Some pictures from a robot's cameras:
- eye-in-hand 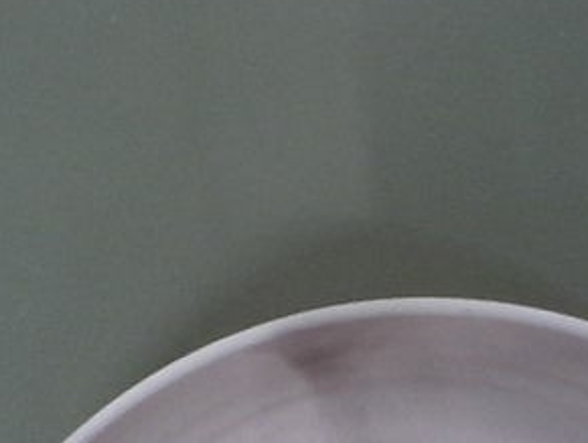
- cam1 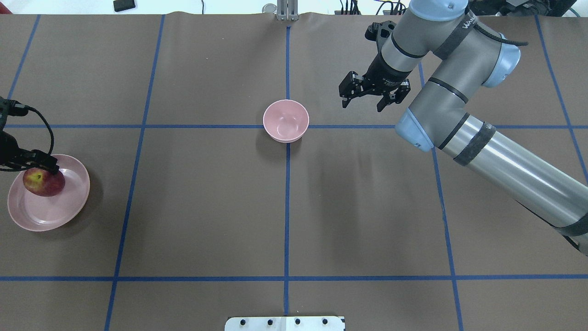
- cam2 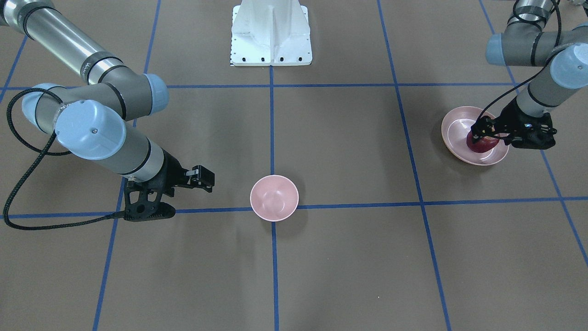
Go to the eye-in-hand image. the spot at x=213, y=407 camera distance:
19.4 centimeters
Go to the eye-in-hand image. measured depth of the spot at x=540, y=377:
19.2 centimeters
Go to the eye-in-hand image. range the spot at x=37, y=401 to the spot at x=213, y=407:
4.4 centimeters
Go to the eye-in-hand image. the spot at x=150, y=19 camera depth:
20.3 centimeters
